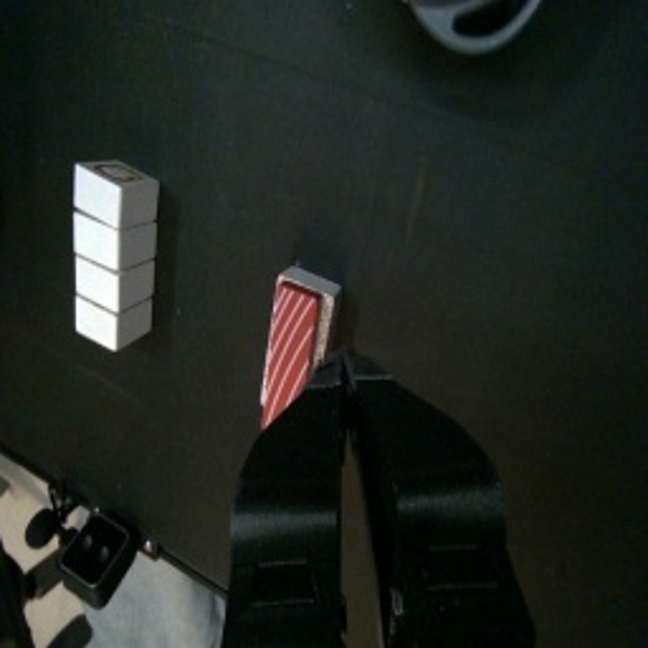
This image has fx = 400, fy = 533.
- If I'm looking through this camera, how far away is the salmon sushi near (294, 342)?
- 9.3 in.
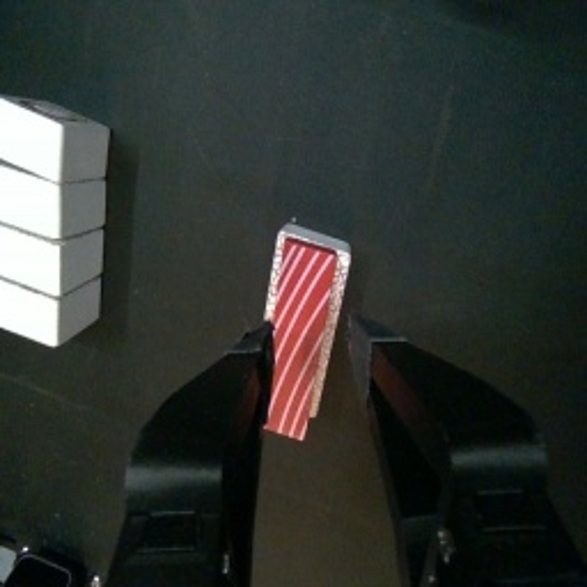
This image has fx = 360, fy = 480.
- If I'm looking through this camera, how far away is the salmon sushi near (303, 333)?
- 6.9 in.
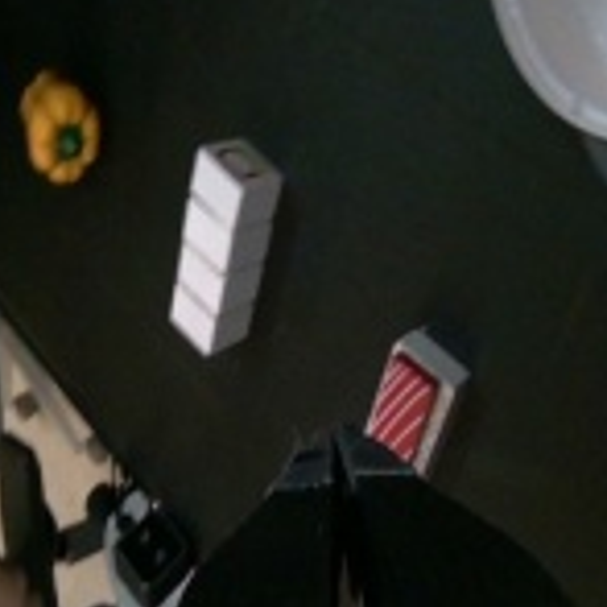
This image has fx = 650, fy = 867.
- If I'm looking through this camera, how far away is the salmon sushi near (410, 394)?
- 12.7 in.
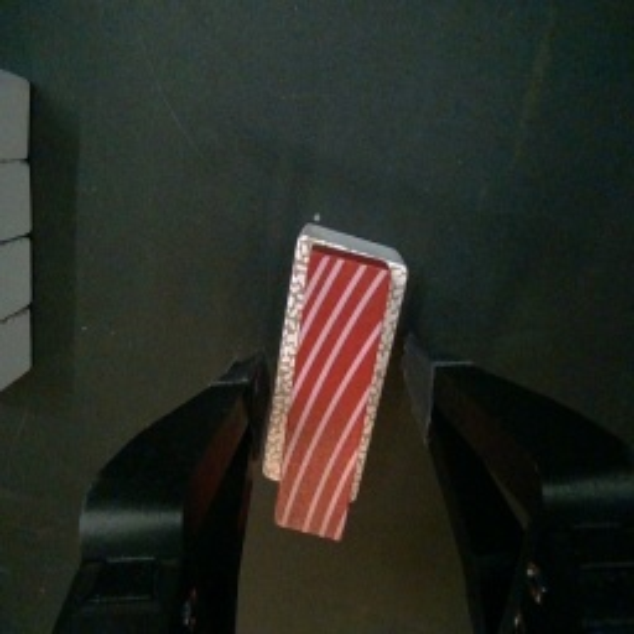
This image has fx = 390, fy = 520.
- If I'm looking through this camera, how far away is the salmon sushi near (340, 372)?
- 5.3 in.
